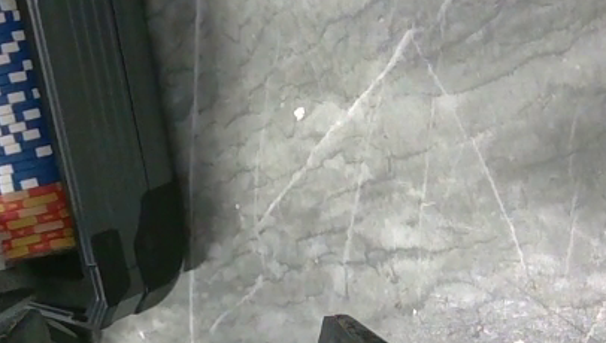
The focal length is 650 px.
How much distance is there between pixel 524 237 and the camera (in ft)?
0.582

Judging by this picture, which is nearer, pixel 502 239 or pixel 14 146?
pixel 502 239

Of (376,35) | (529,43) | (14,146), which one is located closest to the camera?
(529,43)

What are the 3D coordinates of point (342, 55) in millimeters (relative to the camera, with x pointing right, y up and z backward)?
(11, 34, -200)

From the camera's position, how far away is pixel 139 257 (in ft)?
0.764

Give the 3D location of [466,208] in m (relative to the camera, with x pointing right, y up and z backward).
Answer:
(0.044, -0.011, -0.185)

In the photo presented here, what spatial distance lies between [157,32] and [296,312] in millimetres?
118

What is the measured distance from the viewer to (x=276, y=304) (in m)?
0.240

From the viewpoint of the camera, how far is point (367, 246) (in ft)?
0.686

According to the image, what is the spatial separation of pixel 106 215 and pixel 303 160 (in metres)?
0.072

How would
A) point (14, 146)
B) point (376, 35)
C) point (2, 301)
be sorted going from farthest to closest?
1. point (2, 301)
2. point (14, 146)
3. point (376, 35)

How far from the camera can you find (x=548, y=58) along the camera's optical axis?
0.165 meters

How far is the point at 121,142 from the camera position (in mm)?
229

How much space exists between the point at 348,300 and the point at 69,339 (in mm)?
176

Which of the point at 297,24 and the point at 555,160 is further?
the point at 297,24

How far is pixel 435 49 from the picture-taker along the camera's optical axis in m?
0.182

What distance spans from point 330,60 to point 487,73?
0.158 feet

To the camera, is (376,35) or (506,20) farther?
(376,35)

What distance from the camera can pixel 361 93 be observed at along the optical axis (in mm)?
199

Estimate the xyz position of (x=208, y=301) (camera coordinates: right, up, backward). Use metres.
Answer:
(-0.040, -0.055, -0.266)

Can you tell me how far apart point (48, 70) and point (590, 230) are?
16.5 centimetres

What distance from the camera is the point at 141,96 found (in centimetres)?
23.6

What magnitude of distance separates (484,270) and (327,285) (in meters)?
0.056
